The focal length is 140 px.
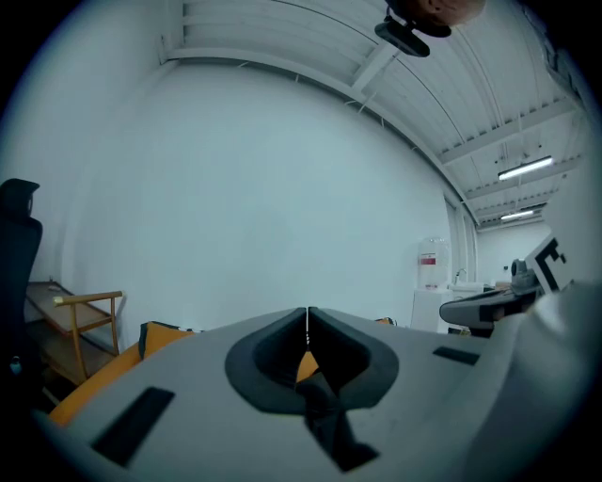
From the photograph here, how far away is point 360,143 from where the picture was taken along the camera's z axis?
41.46 inches

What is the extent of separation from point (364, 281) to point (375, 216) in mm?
482

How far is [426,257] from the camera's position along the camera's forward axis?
105.2 centimetres

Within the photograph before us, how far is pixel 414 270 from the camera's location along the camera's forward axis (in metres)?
1.09

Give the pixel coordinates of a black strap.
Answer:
(324, 415)

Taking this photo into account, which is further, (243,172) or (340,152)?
(340,152)

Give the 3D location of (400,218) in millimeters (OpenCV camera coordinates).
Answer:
(843, -185, 1091)

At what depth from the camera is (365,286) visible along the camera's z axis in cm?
85.3

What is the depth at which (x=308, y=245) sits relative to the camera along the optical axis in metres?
0.75

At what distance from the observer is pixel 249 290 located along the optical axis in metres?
0.61

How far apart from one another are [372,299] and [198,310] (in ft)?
3.29

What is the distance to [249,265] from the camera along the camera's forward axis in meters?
0.63

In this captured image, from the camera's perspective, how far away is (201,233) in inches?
22.38

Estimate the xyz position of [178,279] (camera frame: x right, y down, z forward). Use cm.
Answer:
(-56.0, 17.5, 50.3)

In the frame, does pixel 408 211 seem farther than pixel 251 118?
Yes

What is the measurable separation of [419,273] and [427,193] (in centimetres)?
110.5

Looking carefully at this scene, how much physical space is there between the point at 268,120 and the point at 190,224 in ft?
2.64

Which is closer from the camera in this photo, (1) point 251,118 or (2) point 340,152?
(1) point 251,118
